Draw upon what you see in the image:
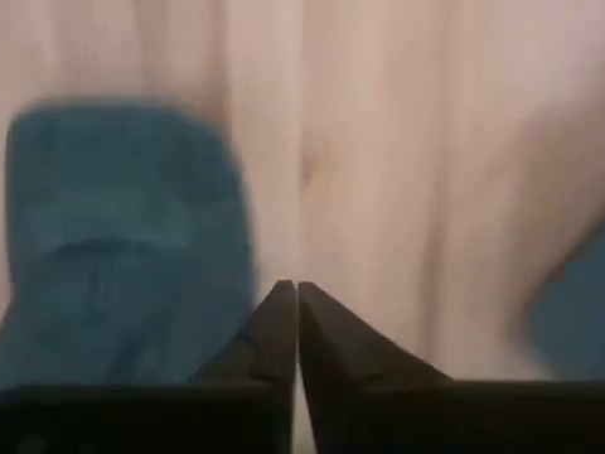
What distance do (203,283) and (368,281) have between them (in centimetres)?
11.5

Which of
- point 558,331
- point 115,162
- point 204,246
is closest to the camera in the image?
point 115,162

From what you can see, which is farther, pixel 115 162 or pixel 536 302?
pixel 536 302

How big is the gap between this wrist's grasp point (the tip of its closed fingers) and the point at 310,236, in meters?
0.162

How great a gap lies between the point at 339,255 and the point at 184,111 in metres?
0.135

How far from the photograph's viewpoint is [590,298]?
0.828ft

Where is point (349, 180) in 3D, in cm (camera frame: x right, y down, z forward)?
(2.9, -2.9, 26.4)

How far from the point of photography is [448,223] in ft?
0.921

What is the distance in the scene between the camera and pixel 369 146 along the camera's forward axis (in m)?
0.260

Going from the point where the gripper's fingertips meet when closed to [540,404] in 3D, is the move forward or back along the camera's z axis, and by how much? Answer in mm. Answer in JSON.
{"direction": "back", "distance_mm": 72}

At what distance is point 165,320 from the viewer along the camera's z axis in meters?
0.220

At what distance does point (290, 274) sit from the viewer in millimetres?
277

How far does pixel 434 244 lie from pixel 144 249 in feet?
0.611

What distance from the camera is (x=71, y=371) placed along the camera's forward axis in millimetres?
200

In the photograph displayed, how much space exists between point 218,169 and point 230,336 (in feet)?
0.319

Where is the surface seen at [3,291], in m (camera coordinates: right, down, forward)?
(-0.201, 0.044, 0.254)

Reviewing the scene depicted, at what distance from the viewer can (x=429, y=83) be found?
0.254m

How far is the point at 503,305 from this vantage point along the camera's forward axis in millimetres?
304

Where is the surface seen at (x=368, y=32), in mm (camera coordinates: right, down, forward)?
(37, -112, 241)

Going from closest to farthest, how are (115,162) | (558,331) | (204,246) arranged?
(115,162) → (204,246) → (558,331)

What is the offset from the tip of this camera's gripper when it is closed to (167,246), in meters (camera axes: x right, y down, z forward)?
(-0.074, -0.008, 0.111)

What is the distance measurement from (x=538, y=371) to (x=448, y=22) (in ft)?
0.835

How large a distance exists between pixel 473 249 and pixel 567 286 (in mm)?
58

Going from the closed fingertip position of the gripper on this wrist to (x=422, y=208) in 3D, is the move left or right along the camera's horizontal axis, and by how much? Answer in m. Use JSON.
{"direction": "right", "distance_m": 0.078}

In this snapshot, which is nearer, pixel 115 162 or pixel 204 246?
pixel 115 162

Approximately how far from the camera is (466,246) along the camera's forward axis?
28.7cm
